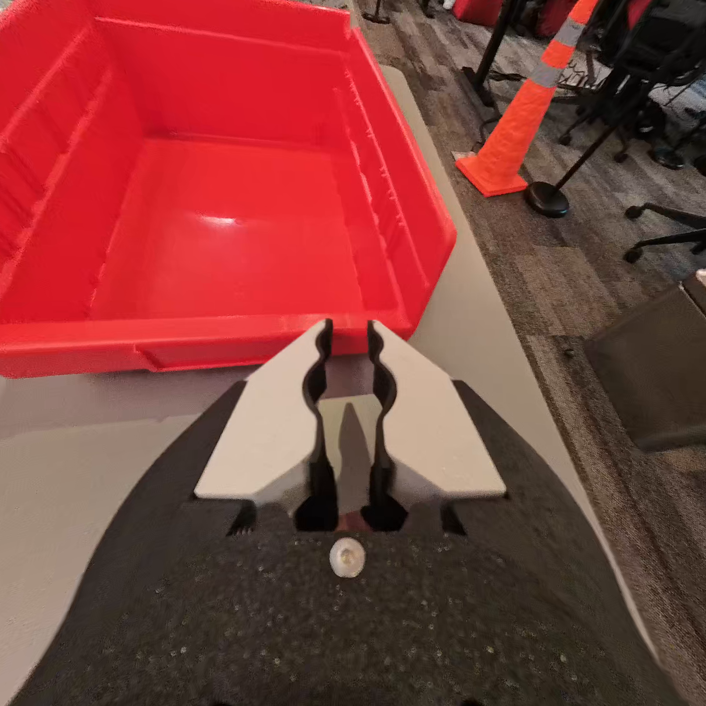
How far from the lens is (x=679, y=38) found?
1.517m

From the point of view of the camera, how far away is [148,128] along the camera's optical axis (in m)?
0.287

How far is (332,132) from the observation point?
299 mm

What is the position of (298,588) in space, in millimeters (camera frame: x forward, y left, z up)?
(46, 8, -37)

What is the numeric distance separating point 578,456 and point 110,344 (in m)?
1.140

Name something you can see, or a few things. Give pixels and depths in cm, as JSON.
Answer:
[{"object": "orange cone", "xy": [515, 126], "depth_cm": 134.6}, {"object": "empty red bin", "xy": [75, 346], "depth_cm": 12.6}]

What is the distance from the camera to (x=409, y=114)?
41.8 centimetres

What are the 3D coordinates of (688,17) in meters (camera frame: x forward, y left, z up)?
(1.461, -1.653, 1.654)

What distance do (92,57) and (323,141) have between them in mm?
190

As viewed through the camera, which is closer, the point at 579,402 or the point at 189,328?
the point at 189,328

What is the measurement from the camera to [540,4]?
310.7 centimetres

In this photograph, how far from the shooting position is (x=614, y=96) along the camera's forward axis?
2120 mm

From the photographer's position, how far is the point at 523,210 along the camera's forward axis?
1.504 metres

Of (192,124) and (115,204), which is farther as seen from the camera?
(192,124)

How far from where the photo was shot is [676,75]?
166.5 centimetres

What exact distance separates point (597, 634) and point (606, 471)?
114.6cm

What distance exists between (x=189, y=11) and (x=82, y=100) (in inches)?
4.59

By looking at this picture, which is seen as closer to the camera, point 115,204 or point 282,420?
point 282,420
